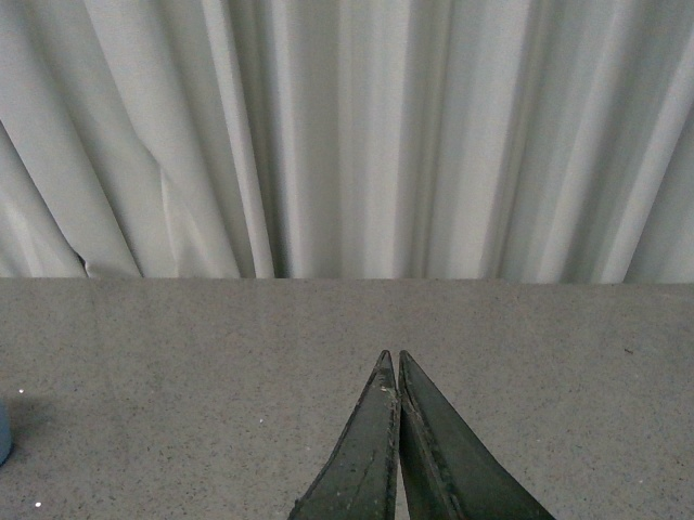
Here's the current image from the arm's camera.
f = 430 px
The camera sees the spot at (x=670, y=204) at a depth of 60.8 centimeters.
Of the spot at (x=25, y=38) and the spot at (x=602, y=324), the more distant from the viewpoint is the spot at (x=602, y=324).
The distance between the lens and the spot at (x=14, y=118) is 50.9 centimeters.
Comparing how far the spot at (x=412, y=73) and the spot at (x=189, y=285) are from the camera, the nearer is the spot at (x=412, y=73).
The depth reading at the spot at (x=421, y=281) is 66.1 centimeters.
